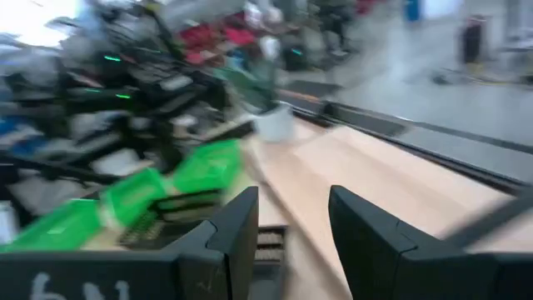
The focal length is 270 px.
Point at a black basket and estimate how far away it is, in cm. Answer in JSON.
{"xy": [176, 212], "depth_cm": 51.9}
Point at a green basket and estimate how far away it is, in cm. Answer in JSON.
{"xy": [208, 165], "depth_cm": 67.4}
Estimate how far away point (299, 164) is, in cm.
47.9
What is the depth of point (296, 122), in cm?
78.2
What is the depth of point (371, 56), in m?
4.584
